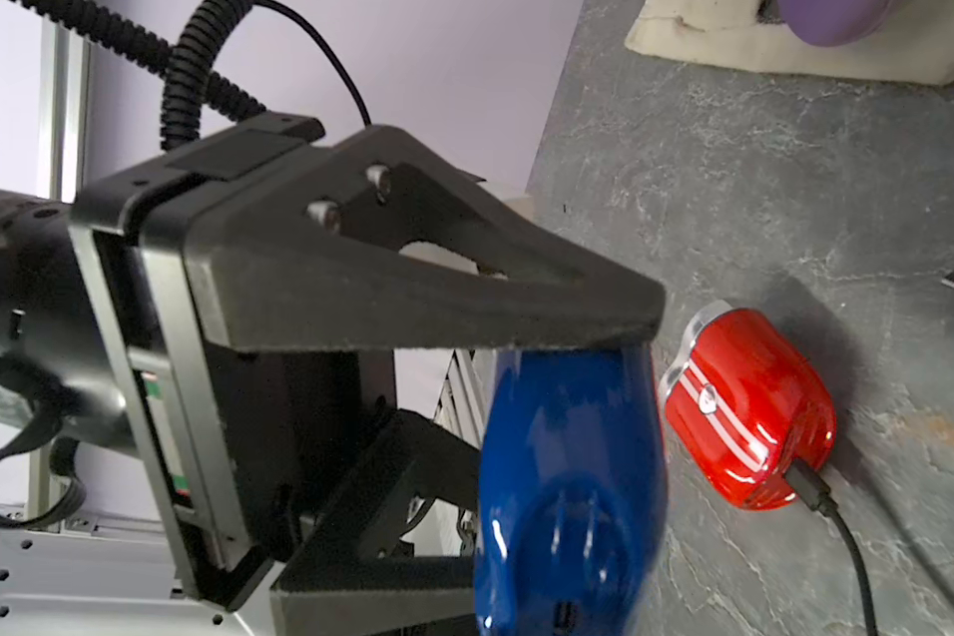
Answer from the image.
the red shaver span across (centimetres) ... 6.0
